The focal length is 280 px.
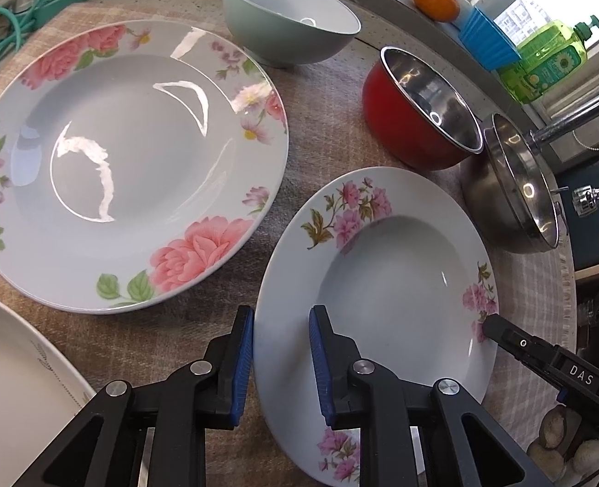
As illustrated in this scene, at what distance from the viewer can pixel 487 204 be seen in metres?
0.202

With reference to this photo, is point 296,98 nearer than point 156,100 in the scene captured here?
No

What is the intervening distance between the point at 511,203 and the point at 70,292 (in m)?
0.279

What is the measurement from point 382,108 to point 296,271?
0.434ft

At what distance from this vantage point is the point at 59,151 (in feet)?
0.365

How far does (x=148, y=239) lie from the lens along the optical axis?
116 millimetres

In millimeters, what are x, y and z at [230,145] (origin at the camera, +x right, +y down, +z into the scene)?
(-36, -52, 140)

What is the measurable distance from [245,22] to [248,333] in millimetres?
183

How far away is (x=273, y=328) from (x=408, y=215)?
11.2cm

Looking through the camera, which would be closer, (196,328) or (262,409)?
(262,409)

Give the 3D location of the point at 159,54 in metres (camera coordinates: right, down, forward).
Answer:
(-0.087, -0.120, 0.133)

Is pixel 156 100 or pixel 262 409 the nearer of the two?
pixel 262 409

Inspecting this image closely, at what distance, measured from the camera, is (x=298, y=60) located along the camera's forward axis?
17.5 cm

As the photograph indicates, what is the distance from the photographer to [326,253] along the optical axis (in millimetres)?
139

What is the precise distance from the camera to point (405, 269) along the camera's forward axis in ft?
0.586

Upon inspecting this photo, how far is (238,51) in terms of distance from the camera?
0.465 ft

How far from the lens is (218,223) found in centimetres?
11.9

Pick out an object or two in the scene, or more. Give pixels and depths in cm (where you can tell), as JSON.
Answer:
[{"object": "larger rose-patterned plate", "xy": [127, 165], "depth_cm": 13.1}, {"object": "pale green bowl", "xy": [288, 18]}, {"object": "faucet", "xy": [586, 114]}, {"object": "red bowl", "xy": [403, 119], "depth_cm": 16.7}, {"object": "green soap bottle", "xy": [550, 59]}]
